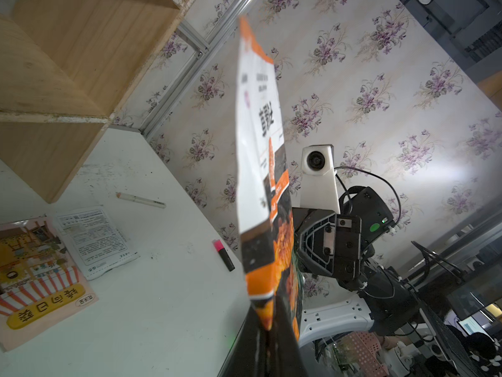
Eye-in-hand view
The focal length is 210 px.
Pushing it away from the image centre, which direction does the pink-striped packet at (28, 278) go: right or left?
left
If a grasp were aimed at the exact centre of this view, on which side of the gripper would the white leaflet be, right or left?
left
